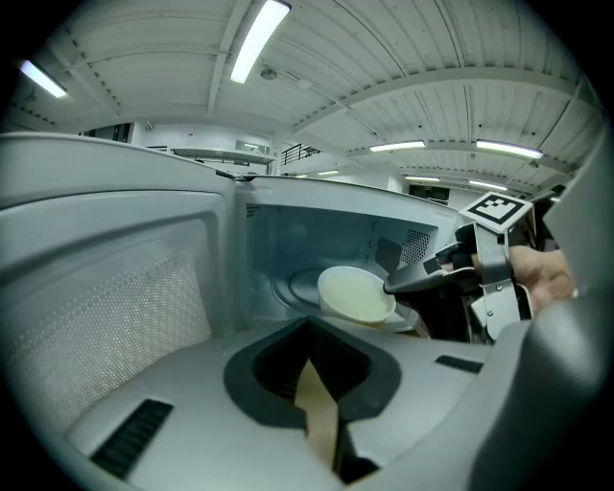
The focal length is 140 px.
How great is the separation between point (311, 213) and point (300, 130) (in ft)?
11.421

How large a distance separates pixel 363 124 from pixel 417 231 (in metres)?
3.485

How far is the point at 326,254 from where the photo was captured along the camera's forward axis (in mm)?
467

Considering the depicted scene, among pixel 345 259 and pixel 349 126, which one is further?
pixel 349 126

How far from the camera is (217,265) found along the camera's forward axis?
0.141m

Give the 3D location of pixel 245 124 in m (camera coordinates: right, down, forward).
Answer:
(-1.262, -2.559, 2.357)

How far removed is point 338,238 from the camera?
0.451m

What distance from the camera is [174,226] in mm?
82

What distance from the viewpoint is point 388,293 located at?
0.170 meters

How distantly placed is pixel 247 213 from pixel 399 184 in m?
6.082

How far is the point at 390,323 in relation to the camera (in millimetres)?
227

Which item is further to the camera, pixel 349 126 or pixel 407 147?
pixel 349 126

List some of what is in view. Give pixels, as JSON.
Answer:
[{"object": "bowl", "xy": [355, 294]}]

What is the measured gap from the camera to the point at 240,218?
16.9 centimetres

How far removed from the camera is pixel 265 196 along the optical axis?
0.547ft

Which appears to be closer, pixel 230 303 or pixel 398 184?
pixel 230 303

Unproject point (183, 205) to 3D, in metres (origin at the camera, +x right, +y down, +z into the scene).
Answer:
(-0.086, -0.029, 0.083)

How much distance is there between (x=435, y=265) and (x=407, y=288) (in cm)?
4.0
